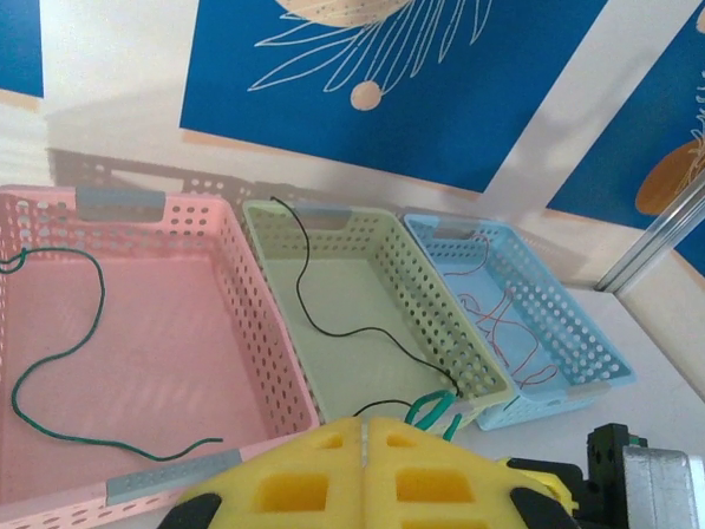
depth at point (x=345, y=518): 5.9 centimeters
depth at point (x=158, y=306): 47.0 centimeters
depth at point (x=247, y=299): 45.5 centimeters
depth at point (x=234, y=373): 44.3 centimeters
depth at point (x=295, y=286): 56.5 centimeters
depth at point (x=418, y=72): 52.0 centimeters
